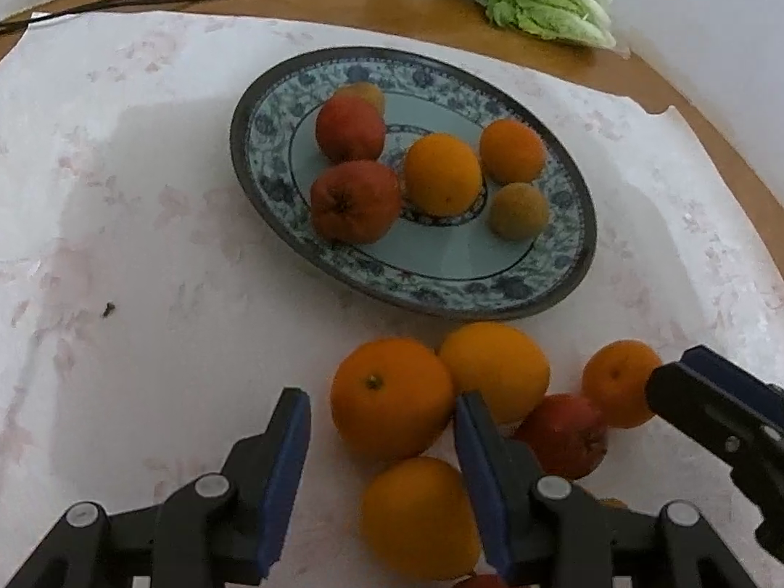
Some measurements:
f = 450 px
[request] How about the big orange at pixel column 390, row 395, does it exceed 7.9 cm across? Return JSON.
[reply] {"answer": false}
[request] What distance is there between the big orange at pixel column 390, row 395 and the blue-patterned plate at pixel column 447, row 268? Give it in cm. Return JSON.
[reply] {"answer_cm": 7}
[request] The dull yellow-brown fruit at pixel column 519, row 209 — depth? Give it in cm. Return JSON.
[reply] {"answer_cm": 18}
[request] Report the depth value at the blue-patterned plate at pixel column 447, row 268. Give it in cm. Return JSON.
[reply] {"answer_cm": 18}
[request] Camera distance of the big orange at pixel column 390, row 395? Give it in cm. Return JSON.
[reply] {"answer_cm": 12}
